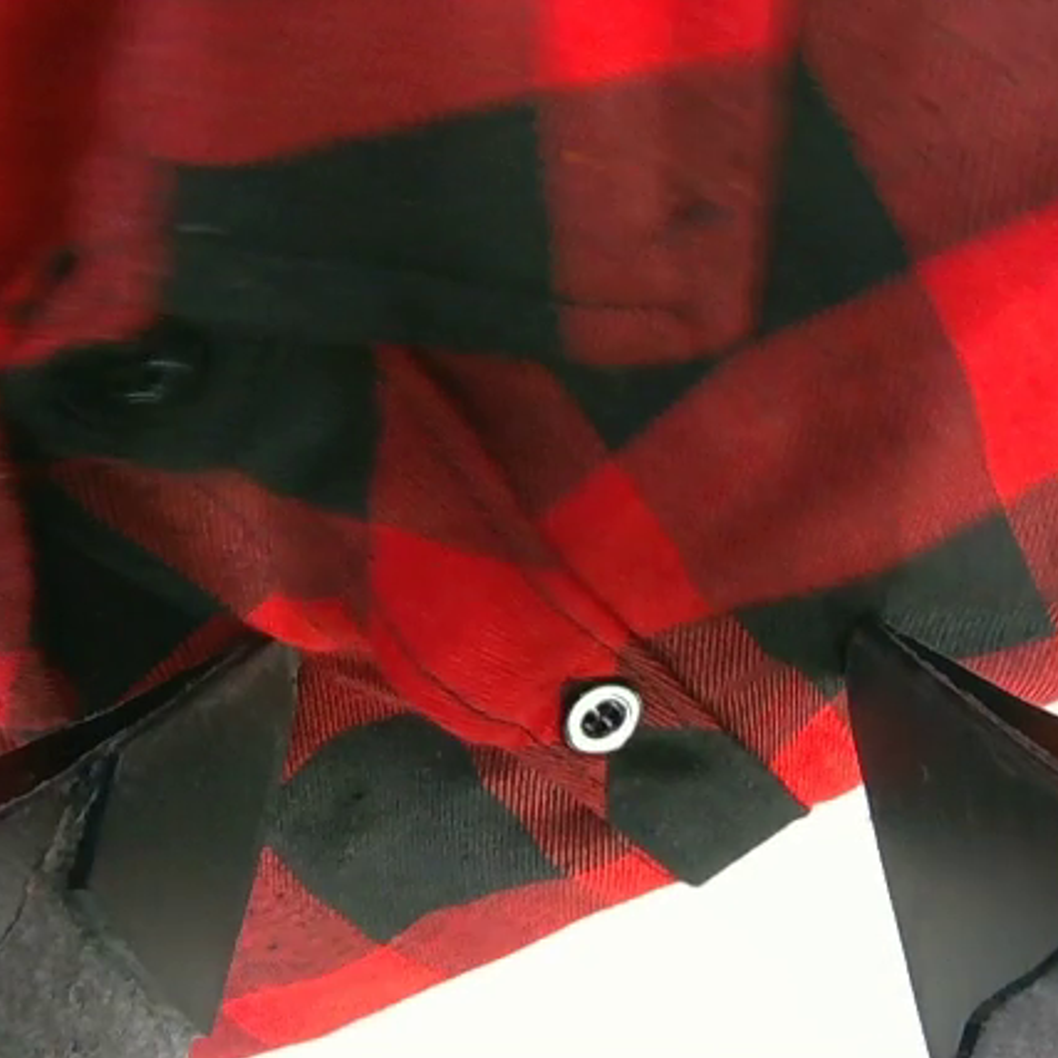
**width of the white-rimmed button in m?**
About 0.011 m

**Range to the plaid cloth in m?**
About 0.126 m

**the depth at the white-rimmed button in m?**
About 0.141 m

